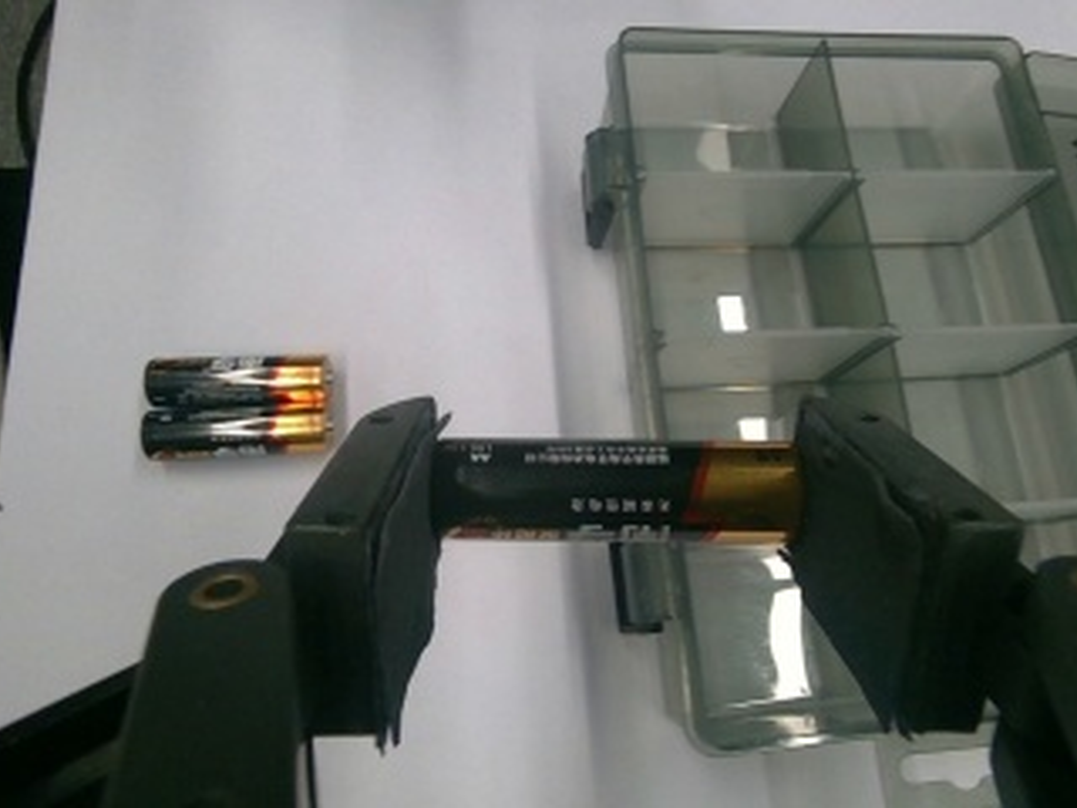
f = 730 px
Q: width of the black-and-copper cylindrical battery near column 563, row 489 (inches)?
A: 0.4 inches
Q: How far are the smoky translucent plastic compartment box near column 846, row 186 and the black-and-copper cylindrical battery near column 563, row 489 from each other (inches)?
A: 6.6 inches
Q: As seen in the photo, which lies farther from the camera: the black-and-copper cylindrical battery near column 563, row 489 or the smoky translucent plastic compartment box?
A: The smoky translucent plastic compartment box
